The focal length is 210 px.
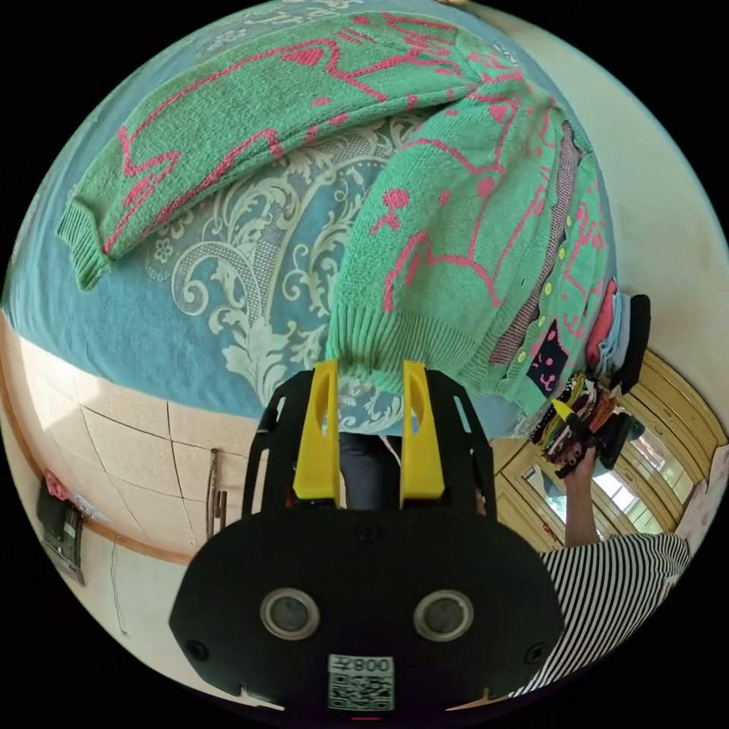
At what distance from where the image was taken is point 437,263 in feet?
0.703

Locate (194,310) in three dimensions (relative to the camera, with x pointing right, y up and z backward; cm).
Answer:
(-16.2, 5.7, -15.6)

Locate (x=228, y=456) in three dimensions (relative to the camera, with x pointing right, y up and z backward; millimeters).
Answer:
(-768, -478, -980)

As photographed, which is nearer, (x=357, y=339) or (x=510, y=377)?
(x=357, y=339)

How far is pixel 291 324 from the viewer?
0.203 metres

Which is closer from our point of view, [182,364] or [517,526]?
[182,364]

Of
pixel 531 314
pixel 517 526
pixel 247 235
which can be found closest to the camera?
pixel 247 235

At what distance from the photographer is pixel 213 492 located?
0.920 meters

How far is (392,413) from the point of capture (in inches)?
12.56

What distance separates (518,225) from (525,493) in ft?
6.775

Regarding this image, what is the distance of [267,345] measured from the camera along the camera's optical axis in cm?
20.3

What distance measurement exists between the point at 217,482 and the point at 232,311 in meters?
1.410

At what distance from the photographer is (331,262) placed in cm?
18.9

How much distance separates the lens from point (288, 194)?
141 millimetres

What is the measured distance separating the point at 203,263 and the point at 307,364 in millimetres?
148

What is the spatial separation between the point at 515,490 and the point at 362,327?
6.978ft

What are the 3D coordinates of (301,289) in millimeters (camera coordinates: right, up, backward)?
(-63, 77, -190)

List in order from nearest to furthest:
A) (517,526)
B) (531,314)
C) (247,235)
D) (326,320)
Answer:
(247,235) → (326,320) → (531,314) → (517,526)

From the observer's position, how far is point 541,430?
0.771m

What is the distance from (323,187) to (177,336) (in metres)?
0.198

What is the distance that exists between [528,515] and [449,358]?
2055mm

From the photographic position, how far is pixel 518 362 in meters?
0.383
